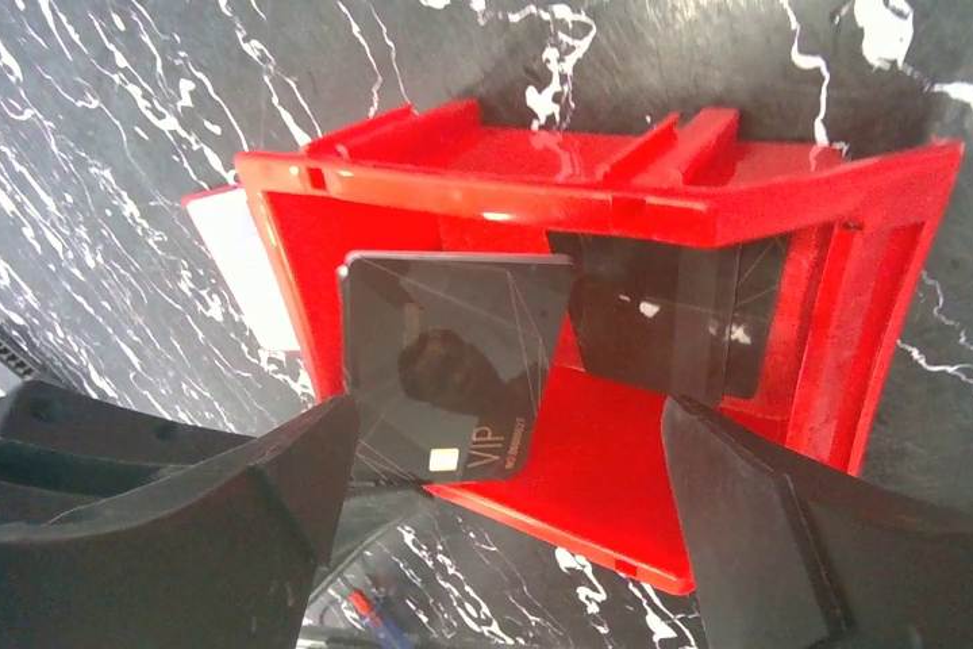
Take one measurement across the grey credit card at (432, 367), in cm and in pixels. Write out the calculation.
Physical span ≈ 5.5 cm
Edges: (346, 367), (549, 367)
Span in the image = 549 - 346 = 203 px
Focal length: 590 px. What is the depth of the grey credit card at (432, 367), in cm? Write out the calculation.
Depth = focal length × physical span / span in the image = 590 × 5.5 / 203 = 16.0 cm
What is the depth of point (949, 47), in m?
0.14
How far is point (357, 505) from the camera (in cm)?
17.9
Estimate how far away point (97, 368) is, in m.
0.58
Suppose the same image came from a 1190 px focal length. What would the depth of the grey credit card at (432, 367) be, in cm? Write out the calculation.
Depth = focal length × physical span / span in the image = 1190 × 5.5 / 203 = 32.2 cm
